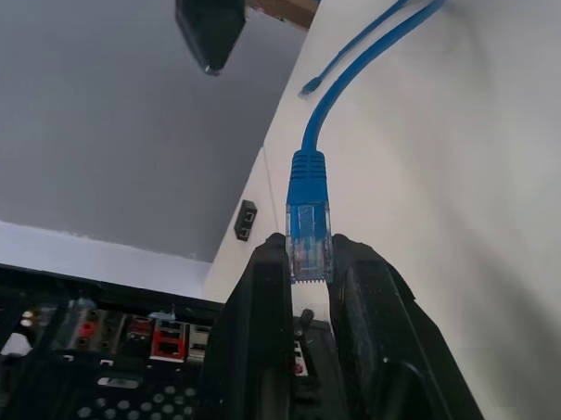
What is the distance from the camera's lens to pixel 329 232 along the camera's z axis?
0.301 ft

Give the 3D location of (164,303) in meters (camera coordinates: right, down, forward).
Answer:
(-0.077, 0.062, 0.241)

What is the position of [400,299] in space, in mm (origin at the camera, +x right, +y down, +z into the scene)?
(23, 17, 69)

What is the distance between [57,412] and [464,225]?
20.9cm

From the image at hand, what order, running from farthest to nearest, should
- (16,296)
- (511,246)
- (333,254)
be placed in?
1. (16,296)
2. (511,246)
3. (333,254)

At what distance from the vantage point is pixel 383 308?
0.066 metres

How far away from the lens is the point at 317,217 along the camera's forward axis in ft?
0.302

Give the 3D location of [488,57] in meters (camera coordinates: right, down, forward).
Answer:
(0.109, -0.080, 0.192)

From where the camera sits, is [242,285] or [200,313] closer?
[242,285]

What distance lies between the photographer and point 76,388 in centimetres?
17.3

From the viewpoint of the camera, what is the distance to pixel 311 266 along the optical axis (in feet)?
0.291

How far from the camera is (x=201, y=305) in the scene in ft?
0.812

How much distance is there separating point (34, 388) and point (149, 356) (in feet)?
0.176

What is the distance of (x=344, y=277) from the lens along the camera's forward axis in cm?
7.8

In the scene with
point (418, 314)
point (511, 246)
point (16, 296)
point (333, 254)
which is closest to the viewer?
point (418, 314)

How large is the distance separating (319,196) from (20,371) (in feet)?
0.581

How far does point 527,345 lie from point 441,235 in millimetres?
67

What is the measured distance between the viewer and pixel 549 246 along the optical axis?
13.8 centimetres

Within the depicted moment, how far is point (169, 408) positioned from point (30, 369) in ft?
0.229

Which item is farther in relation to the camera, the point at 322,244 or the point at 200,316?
the point at 200,316

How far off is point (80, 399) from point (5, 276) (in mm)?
93

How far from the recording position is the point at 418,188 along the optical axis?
0.217m

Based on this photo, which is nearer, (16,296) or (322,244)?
(322,244)
